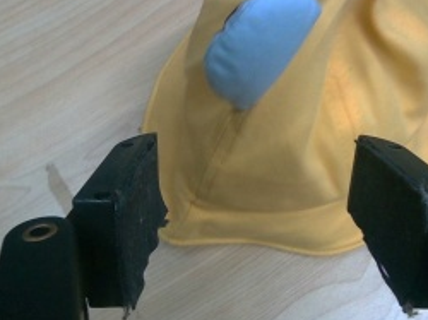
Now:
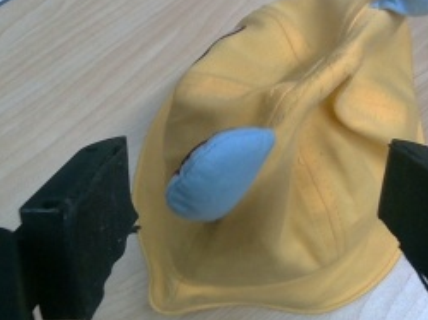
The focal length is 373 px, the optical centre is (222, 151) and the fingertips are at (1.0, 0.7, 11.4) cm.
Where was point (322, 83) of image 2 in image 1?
out of view
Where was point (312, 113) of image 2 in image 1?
[347, 20]
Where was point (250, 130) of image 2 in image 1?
out of view
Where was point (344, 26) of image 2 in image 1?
out of view
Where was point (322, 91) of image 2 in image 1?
out of view
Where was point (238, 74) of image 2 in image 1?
out of view
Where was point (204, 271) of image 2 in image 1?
[222, 182]
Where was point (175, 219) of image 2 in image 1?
[192, 126]
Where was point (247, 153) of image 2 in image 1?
[297, 10]
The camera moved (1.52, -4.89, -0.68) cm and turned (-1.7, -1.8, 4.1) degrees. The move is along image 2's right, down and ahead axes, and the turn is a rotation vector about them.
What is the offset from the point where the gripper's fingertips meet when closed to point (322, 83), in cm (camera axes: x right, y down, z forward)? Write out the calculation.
Match in image 1: out of view, so can't triangulate
Depth by eye ~ 13.6 cm
Right of the camera = (x - centre x) * depth / focal length = (322 - 222) * 13.6 / 373 = 3.6 cm
Down from the camera = (y - centre y) * depth / focal length = (83 - 151) * 13.6 / 373 = -2.5 cm
Offset = (right, down, depth) - fingertips = (3.6, -2.5, 13.6) - (1.0, 0.7, 11.4) = (2.6, -3.2, 2.2) cm
Would the fingertips close on that exact spot? no
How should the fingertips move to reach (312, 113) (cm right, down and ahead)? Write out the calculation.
Match in image 1: (347, 20)
Lens distortion: small
With the camera's turn undone = (347, 20) rotated by (1.7, 1.8, -4.1) degrees = (351, -3)
Disparity in y = -3 - 113 = -116 px
Pixels from centre = -3 - 151 = -154 px
Depth = (focal length * move down - pixels from centre * move ahead) / disparity = (373 * (-4.89) - (-154) * (-0.68)) / (-116) = (-1823.97 - 104.72) / (-116) = -1928.69 / (-116) = 16.6 cm
Right of the camera = (x - centre x) * depth / focal length = (312 - 222) * 16.6 / 373 = 4.0 cm
Down from the camera = (y - centre y) * depth / focal length = (113 - 151) * 16.6 / 373 = -1.7 cm
Offset = (right, down, depth) - fingertips = (4.0, -1.7, 16.6) - (1.0, 0.7, 11.4) = (3.0, -2.4, 5.2) cm
Would the fingertips close on that exact spot? no
